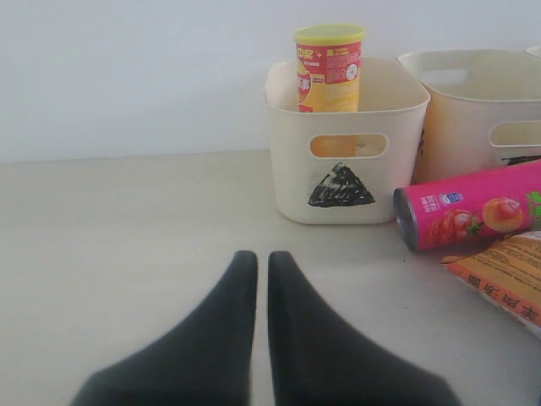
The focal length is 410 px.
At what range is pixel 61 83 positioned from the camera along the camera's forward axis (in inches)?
24.63

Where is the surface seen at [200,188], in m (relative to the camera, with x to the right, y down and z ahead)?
(-0.096, 0.006, 0.587)

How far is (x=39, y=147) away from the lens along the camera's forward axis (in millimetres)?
677

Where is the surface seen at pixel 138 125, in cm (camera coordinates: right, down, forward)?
(-20.9, -9.4, 66.6)

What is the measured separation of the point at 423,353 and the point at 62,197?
19.37 inches

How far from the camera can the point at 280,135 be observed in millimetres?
441

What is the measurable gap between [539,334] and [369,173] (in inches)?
8.03

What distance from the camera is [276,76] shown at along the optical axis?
23.18 inches

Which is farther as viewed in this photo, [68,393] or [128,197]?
[128,197]

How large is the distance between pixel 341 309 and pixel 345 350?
32.7 centimetres

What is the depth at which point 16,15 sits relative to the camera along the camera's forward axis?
22.69 inches

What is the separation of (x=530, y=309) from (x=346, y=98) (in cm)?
24.1

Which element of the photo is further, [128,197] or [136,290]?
[128,197]

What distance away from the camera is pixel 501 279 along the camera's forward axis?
0.34 metres

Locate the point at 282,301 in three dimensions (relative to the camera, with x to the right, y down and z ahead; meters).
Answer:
(0.003, 0.024, 0.085)

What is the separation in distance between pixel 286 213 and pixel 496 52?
1.313 ft

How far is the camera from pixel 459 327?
1.157 feet

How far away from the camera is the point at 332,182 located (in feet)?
1.48

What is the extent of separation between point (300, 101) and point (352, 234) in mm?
162

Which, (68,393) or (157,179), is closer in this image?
(68,393)

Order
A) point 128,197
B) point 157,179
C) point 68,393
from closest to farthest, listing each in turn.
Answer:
1. point 68,393
2. point 128,197
3. point 157,179

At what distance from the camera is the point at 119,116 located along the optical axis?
657 millimetres

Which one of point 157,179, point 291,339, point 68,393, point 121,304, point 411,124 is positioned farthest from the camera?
point 157,179
